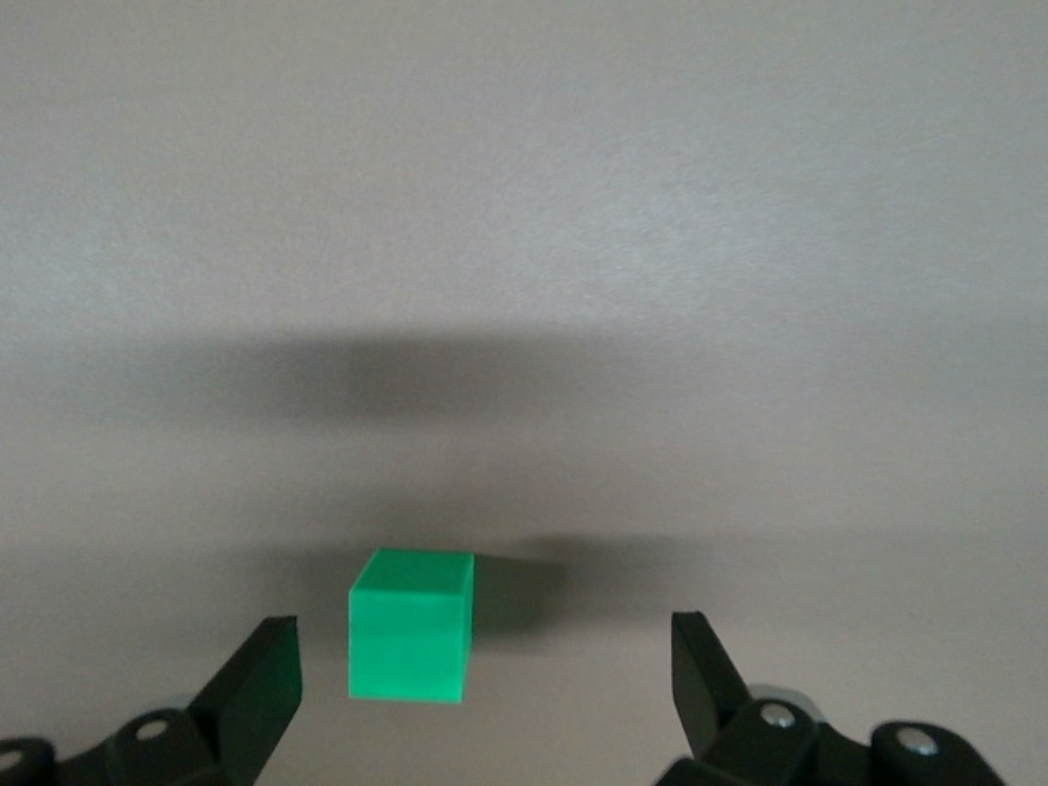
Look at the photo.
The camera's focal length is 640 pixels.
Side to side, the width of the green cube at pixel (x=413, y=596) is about 3.7 cm.
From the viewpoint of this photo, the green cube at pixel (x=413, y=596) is 19.1 cm away.
